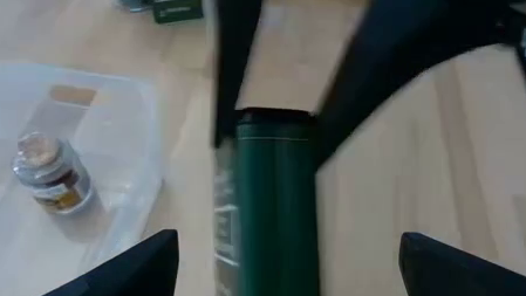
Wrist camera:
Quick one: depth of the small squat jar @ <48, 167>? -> 25.1 centimetres
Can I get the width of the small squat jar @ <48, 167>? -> 3.9 centimetres
